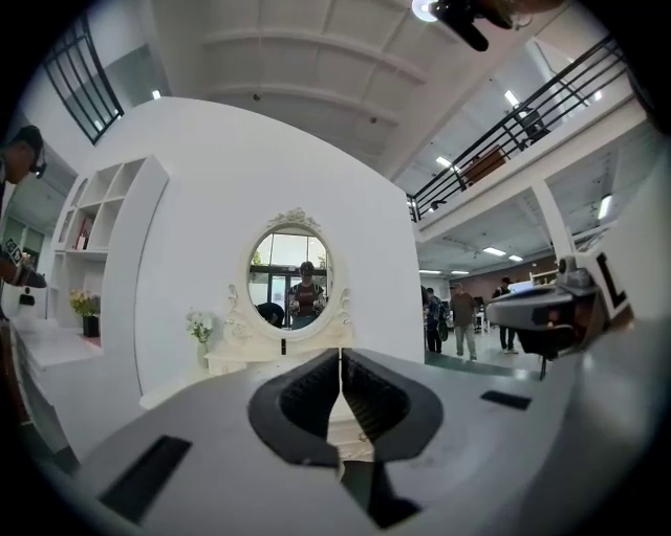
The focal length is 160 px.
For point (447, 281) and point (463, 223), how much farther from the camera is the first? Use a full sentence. Relative to the camera, point (447, 281) is deeper than point (463, 223) by 245 cm.
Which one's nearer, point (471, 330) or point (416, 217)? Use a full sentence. Of point (471, 330) and point (416, 217), the one in front from the camera's view is point (471, 330).
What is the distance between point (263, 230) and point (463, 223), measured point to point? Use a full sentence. The 3D distance between point (263, 230) and point (463, 223) comes to 314 cm.
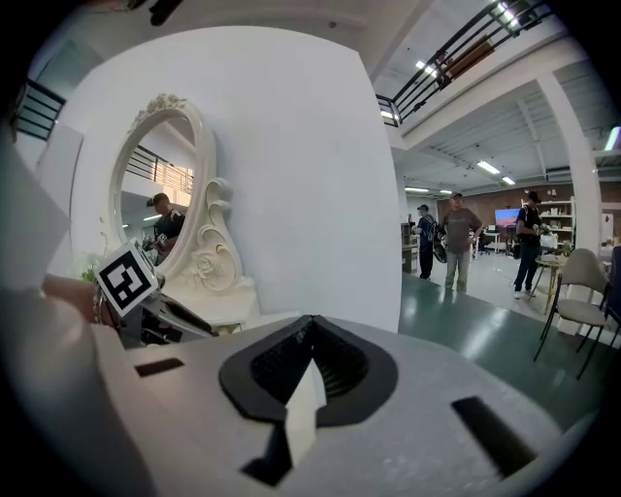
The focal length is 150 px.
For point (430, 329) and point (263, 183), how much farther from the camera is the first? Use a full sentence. Relative to the camera, point (430, 329) is deeper than point (263, 183) by 71 cm.
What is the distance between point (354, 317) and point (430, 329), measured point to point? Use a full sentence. The 3D distance between point (354, 317) and point (430, 329) comes to 136 cm.
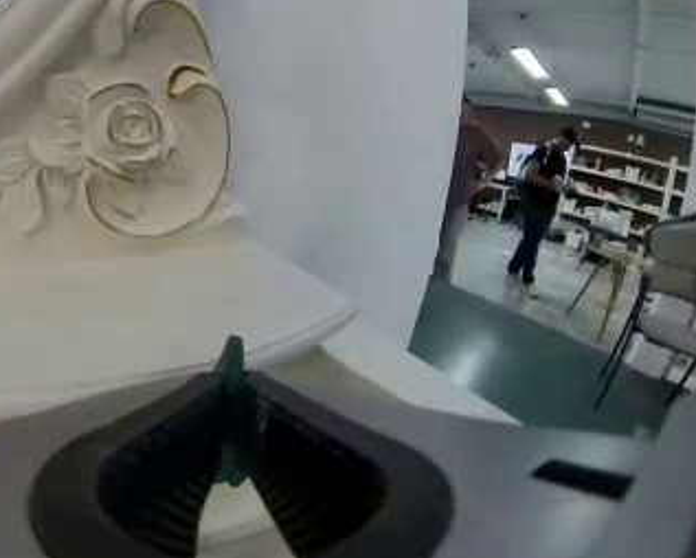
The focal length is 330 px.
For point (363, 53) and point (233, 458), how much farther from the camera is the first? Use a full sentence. Relative to the camera, point (363, 53) is deeper than point (233, 458) by 28 cm.
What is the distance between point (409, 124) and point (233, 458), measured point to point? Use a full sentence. The 3D distance between point (409, 124) and point (233, 458) comes to 54 cm.
